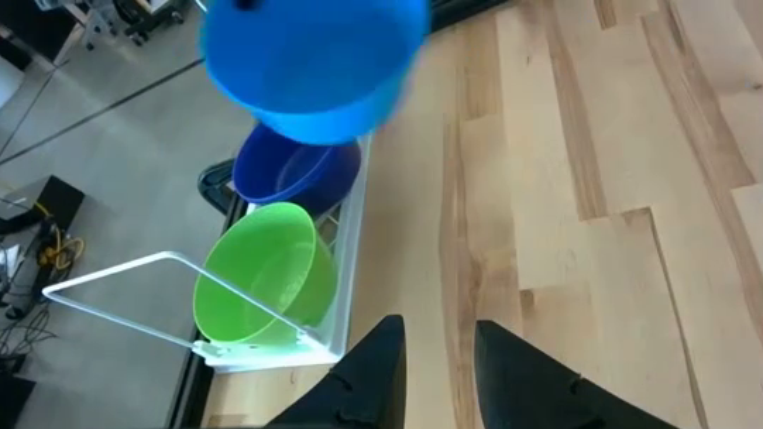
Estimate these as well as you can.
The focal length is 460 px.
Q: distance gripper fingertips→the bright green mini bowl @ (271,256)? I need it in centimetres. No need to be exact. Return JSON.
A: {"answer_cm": 32}
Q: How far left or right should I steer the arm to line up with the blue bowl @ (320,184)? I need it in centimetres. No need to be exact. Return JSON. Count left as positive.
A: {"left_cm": 8}
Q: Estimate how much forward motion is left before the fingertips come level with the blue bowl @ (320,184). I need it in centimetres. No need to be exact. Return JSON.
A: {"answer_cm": 27}
